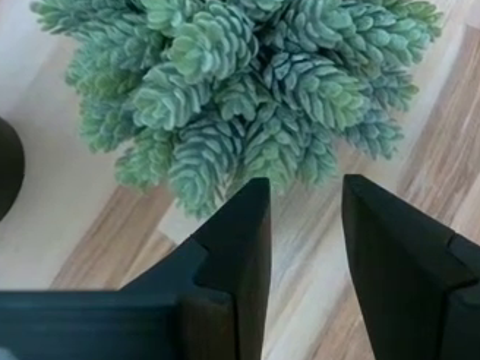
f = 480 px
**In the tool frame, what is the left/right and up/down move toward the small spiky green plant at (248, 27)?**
left: 14 mm, up: 31 mm

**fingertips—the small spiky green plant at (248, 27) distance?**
approximately 59 mm

